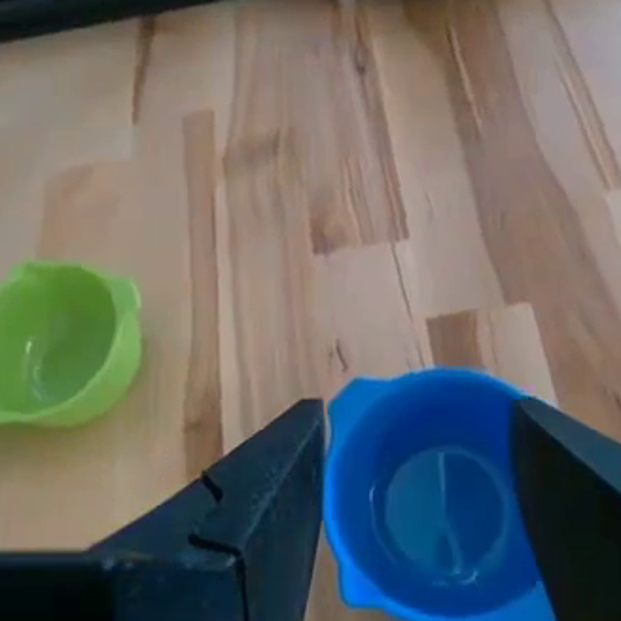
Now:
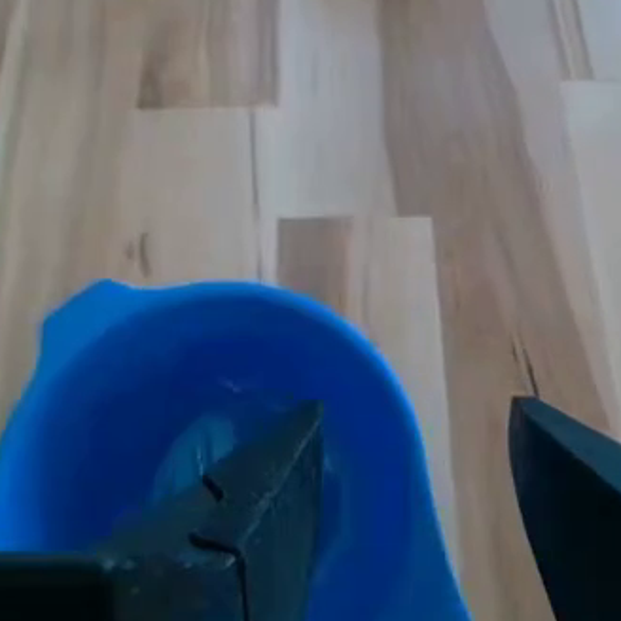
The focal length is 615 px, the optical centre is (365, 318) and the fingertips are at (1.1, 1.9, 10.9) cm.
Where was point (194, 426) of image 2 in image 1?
[396, 477]
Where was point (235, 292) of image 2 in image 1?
[434, 375]
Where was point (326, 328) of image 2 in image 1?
[498, 392]
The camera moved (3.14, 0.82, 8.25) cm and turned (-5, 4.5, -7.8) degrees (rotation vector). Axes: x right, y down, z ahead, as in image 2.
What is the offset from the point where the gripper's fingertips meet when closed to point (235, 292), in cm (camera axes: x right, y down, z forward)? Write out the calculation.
Same point in image 1: (434, 375)
Lens distortion: small
Without the rotation = (434, 375) rotated by (5, -4.5, 7.8) degrees = (381, 327)
Parallax in x = 381 - 235 = 146 px
Pixels from centre = 381 - 365 = 16 px
Depth = (focal length · move right - pixels from centre · move ahead) / parallax = (615 · 3.14 - 16 · 8.25) / 146 = (1931.1 - 132) / 146 = 1799.1 / 146 = 12.3 cm
Right of the camera = (x - centre x) · depth / focal length = (235 - 365) · 12.3 / 615 = -2.6 cm
Down from the camera = (y - centre y) · depth / focal length = (292 - 318) · 12.3 / 615 = -0.5 cm
Offset = (right, down, depth) - fingertips = (-2.6, -0.5, 12.3) - (1.1, 1.9, 10.9) = (-3.7, -2.4, 1.4) cm
Is that point where the fingertips would close? no
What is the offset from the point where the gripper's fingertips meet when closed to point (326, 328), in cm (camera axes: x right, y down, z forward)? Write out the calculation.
Same point in image 1: (498, 392)
Lens distortion: small
Without the rotation = (498, 392) rotated by (5, -4.5, 7.8) degrees = (440, 351)
Parallax in x = 440 - 326 = 114 px
Pixels from centre = 440 - 365 = 75 px
Depth = (focal length · move right - pixels from centre · move ahead) / parallax = (615 · 3.14 - 75 · 8.25) / 114 = (1931.1 - 618.75) / 114 = 1312.35 / 114 = 11.5 cm
Right of the camera = (x - centre x) · depth / focal length = (326 - 365) · 11.5 / 615 = -0.7 cm
Down from the camera = (y - centre y) · depth / focal length = (328 - 318) · 11.5 / 615 = 0.2 cm
Offset = (right, down, depth) - fingertips = (-0.7, 0.2, 11.5) - (1.1, 1.9, 10.9) = (-1.8, -1.7, 0.6) cm
Is that point where the fingertips would close? maybe
